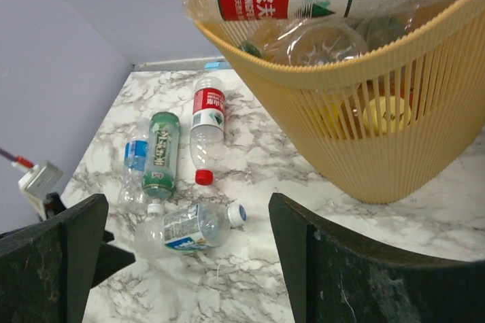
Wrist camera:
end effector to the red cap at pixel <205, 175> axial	22.8 cm
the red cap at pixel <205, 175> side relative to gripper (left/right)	right
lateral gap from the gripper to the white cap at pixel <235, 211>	right 6.3 cm
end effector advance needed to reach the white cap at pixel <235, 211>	15.6 cm
